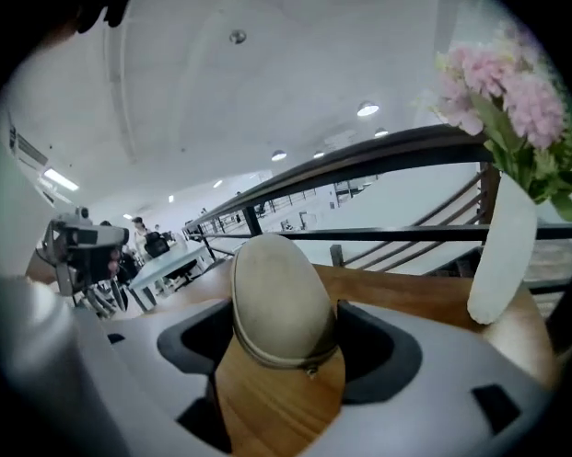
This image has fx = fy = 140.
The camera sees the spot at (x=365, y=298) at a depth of 0.2 m.
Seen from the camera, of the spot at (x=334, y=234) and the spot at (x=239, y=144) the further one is the spot at (x=239, y=144).
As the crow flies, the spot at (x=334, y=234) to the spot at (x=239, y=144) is 5.0 m.
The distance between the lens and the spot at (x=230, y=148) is 4.1 m.
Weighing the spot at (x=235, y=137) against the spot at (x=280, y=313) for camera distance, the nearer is the spot at (x=280, y=313).
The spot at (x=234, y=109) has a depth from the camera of 2.8 m.
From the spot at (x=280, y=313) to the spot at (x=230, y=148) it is 5.2 m.
